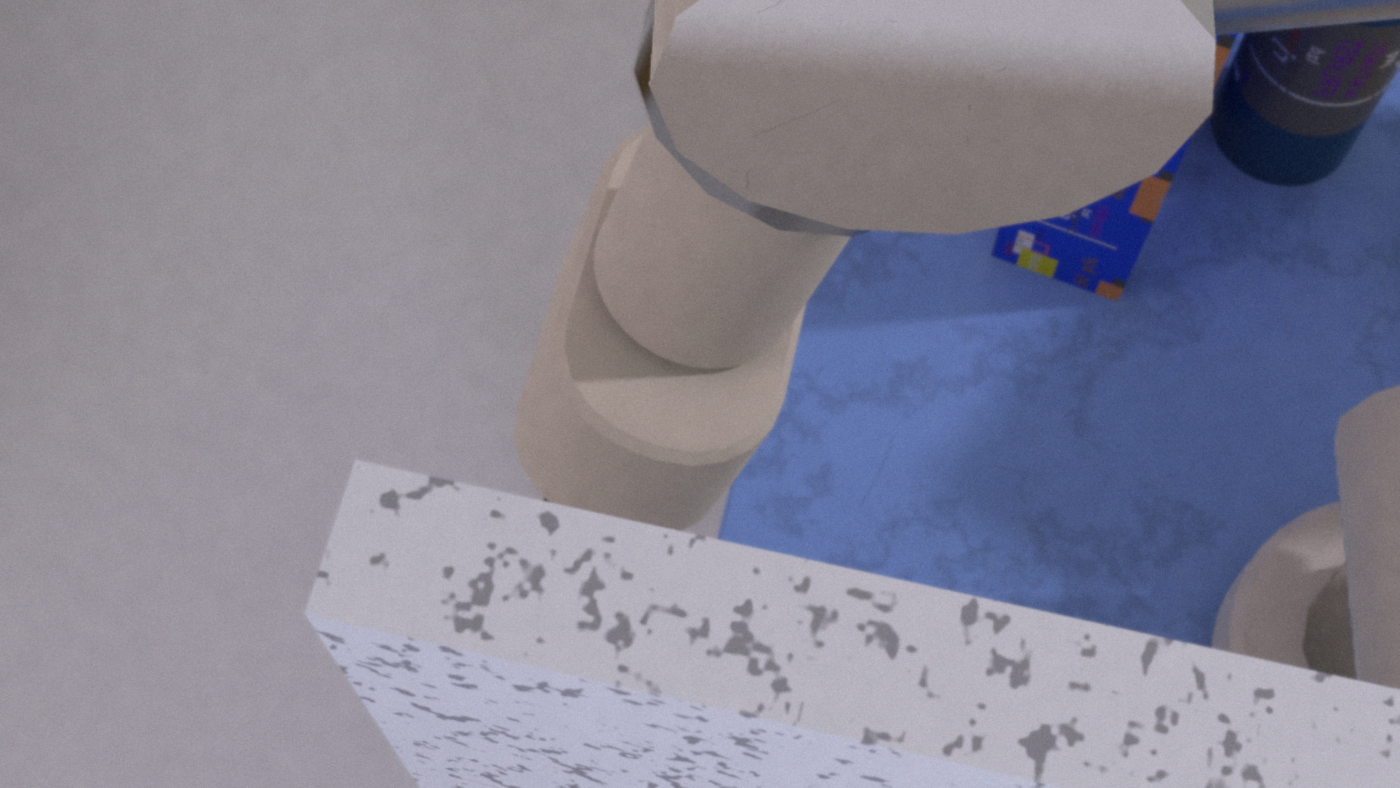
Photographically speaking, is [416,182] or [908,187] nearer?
[908,187]

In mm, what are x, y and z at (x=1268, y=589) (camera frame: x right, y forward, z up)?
(206, 680, -71)

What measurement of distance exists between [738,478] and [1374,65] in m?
0.287

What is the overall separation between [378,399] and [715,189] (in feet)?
4.585

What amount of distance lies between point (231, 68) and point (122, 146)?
0.438 ft

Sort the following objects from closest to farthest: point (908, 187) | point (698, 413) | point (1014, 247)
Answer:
point (908, 187) < point (698, 413) < point (1014, 247)

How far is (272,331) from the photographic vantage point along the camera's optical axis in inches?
69.27

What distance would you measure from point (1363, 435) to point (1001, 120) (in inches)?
12.86

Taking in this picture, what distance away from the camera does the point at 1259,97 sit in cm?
74.8

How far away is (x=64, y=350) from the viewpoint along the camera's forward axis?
1752 mm

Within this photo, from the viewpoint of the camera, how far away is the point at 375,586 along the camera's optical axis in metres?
0.221

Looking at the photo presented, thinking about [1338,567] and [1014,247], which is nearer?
[1338,567]

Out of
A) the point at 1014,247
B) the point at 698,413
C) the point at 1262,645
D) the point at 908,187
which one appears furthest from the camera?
the point at 1014,247

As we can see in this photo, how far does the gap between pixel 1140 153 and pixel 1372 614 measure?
30.5 centimetres

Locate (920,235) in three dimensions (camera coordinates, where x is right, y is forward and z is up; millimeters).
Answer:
(92, 779, 66)

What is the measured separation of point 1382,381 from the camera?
75.1 cm

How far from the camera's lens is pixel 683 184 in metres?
0.390

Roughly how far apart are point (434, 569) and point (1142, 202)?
520 mm

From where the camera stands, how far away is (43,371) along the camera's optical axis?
68.64 inches

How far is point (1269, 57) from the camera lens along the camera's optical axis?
72.8 cm

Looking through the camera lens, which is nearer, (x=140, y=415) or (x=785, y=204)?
(x=785, y=204)

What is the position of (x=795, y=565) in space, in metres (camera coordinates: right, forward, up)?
(0.011, 0.222, -0.020)

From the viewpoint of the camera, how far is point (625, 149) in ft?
1.531
